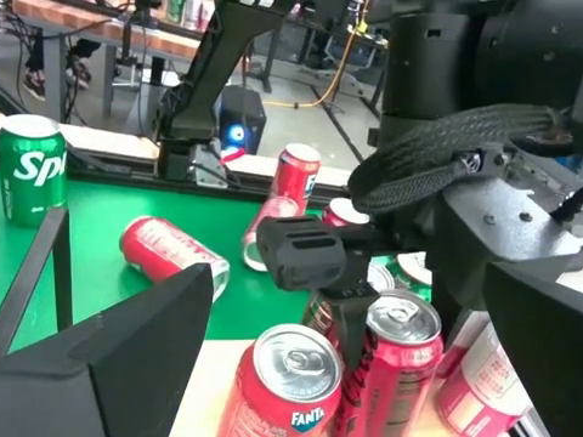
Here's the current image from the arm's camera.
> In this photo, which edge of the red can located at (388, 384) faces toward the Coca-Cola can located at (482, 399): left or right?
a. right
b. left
a
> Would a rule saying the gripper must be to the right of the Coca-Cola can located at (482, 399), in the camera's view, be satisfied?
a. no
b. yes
a
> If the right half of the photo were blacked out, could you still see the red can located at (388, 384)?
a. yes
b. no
b
